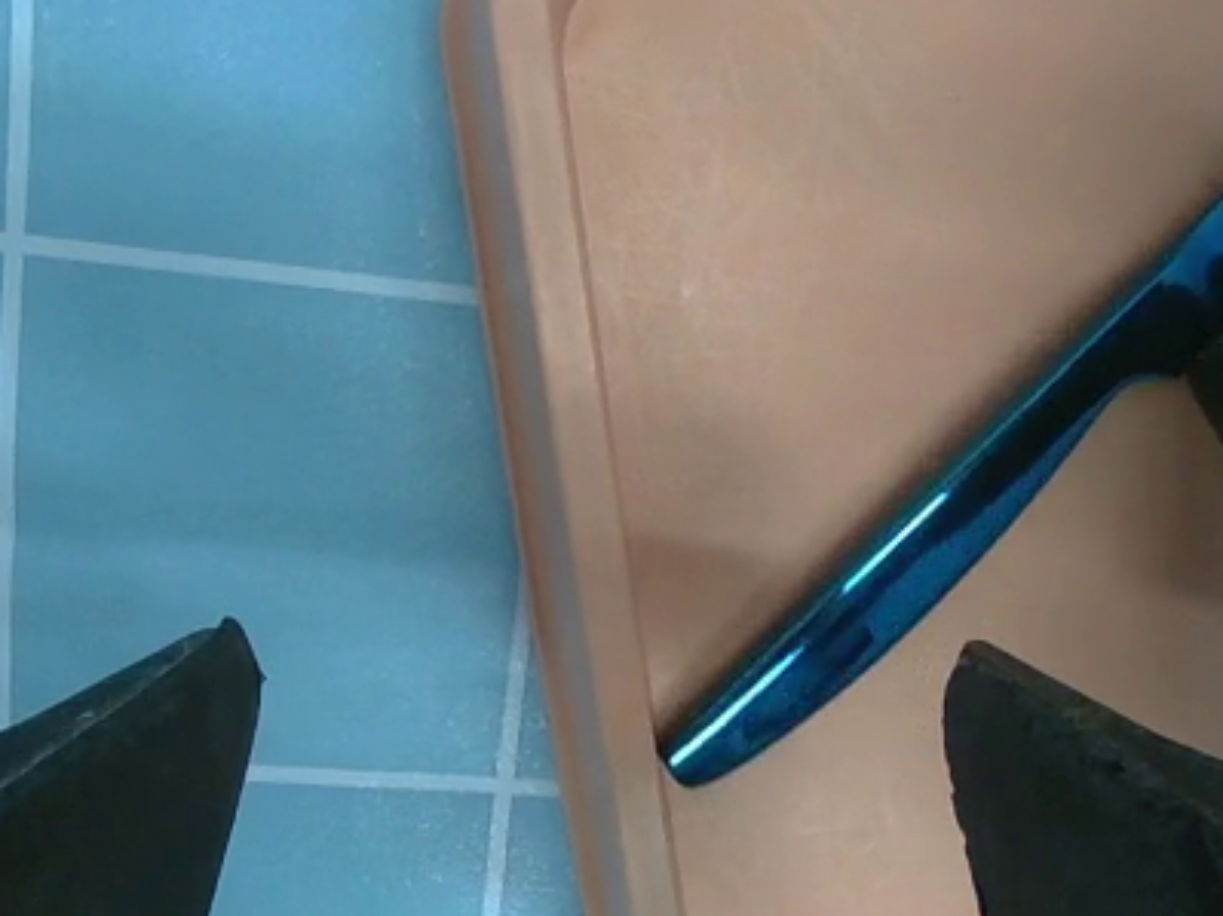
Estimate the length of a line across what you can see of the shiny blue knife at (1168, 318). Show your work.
Physical span ≈ 1.6 cm
Edge pixels: (1131, 281), (1200, 351)
Apparent span = √((1200 - 1131)² + (351 - 281)²) = 98 px
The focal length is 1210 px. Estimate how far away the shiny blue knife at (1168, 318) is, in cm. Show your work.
Depth = focal length × physical span / apparent span = 1210 × 1.6 / 98 = 19.8 cm
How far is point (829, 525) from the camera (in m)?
0.189
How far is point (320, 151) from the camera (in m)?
0.180
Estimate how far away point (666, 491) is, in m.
0.184
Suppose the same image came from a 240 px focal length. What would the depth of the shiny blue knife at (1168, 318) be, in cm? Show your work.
Depth = focal length × physical span / apparent span = 240 × 1.6 / 98 = 3.9 cm
